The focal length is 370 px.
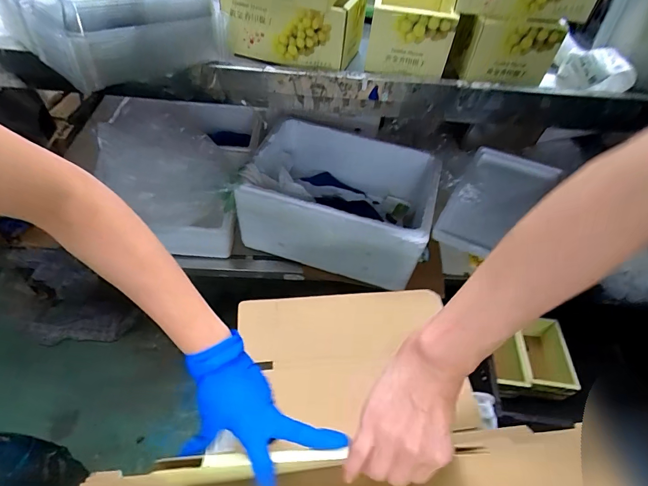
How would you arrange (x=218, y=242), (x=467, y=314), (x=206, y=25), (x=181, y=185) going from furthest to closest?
(x=218, y=242) → (x=181, y=185) → (x=206, y=25) → (x=467, y=314)

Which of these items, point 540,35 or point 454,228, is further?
point 454,228

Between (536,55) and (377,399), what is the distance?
711 mm

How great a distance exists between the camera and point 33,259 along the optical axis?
113.9cm

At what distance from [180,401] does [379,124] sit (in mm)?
1497

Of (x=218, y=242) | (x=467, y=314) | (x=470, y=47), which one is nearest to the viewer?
(x=467, y=314)

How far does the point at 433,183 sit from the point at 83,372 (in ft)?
4.416

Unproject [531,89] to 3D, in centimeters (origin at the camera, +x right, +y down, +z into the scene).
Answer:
(41.1, -30.3, 73.3)

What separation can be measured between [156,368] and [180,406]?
0.160 m

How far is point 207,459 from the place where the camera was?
0.361 meters

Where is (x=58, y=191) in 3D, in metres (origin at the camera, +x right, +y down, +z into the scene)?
(-0.214, -0.041, 0.299)

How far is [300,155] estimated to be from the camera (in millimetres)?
1456

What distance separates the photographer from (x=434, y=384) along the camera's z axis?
0.332 metres

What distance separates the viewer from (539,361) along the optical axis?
133.5 centimetres

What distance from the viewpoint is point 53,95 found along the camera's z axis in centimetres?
172.1

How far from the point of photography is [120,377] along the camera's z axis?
1187 millimetres

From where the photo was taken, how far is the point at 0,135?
10.32 inches

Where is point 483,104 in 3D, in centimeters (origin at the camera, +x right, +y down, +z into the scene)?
(32.7, -28.4, 75.7)

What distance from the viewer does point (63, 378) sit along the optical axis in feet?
3.873

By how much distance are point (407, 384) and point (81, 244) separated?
12.32 inches

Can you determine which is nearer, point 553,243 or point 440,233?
point 553,243

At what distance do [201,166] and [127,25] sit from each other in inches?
17.04

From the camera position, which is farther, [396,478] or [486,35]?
[486,35]
